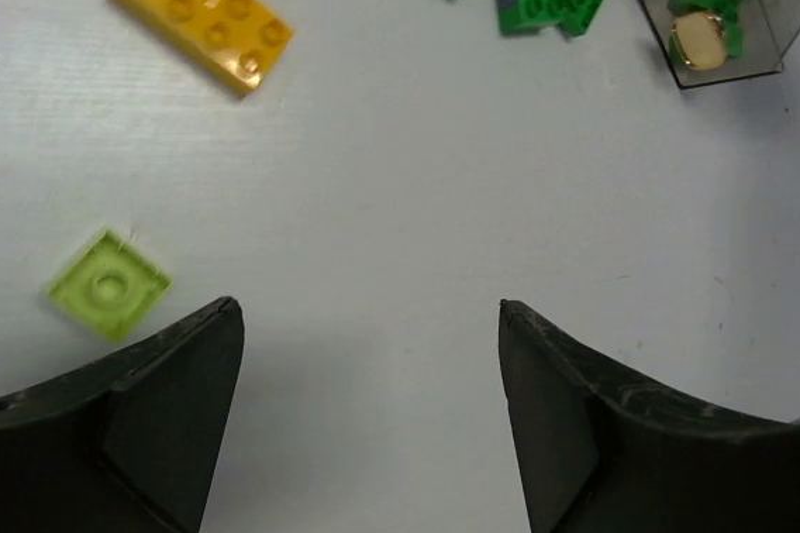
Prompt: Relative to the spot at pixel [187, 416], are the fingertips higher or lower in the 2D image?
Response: higher

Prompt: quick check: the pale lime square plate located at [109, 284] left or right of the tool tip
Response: left

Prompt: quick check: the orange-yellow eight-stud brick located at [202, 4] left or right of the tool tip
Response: left

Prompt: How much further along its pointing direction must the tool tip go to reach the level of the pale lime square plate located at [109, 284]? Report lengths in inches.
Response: 1.4

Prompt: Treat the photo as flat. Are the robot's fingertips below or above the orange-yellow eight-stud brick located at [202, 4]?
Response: below

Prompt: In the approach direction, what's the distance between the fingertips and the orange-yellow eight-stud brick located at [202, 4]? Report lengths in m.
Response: 0.124

